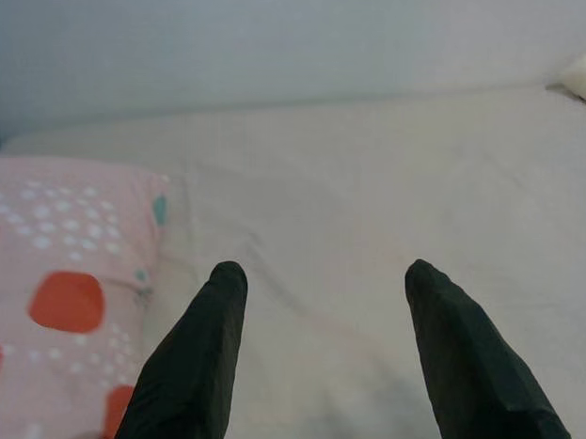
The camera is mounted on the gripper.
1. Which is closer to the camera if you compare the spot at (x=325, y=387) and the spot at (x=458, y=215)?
the spot at (x=325, y=387)
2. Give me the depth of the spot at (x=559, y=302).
around 43.5 cm
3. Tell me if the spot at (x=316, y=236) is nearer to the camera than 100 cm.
yes
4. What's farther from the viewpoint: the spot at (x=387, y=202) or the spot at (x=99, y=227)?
the spot at (x=387, y=202)
